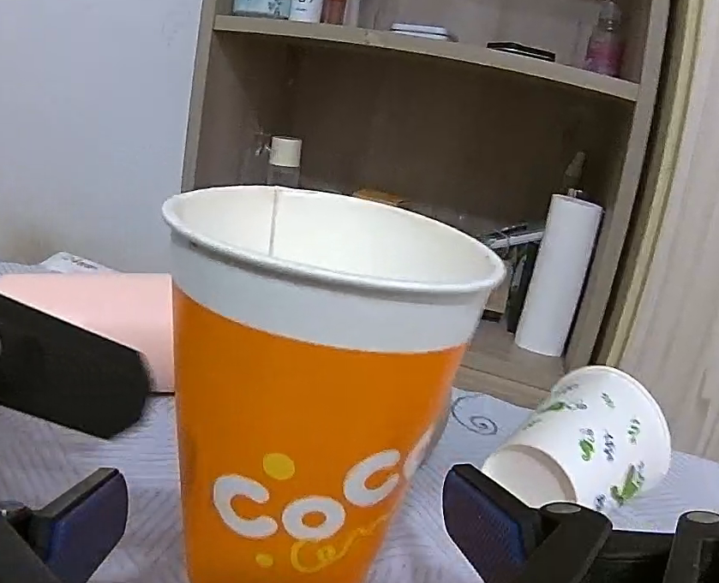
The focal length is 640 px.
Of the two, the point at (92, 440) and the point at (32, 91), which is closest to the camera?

point at (92, 440)

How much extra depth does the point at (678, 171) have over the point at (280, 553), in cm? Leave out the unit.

34.4

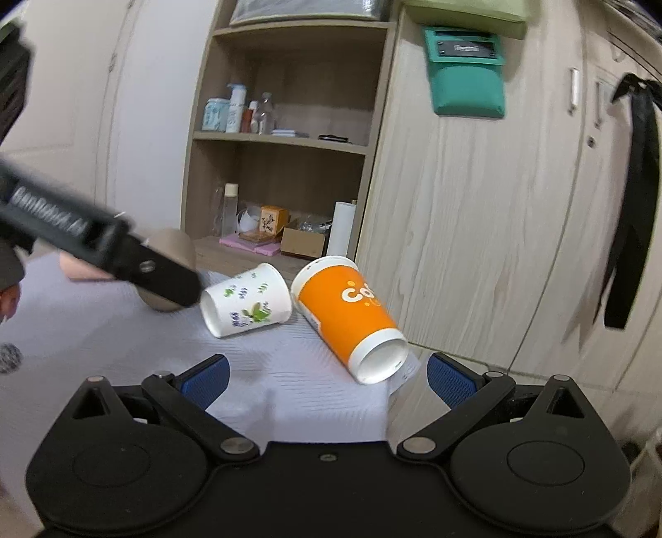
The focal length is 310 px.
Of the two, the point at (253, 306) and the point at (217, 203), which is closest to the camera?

point at (253, 306)

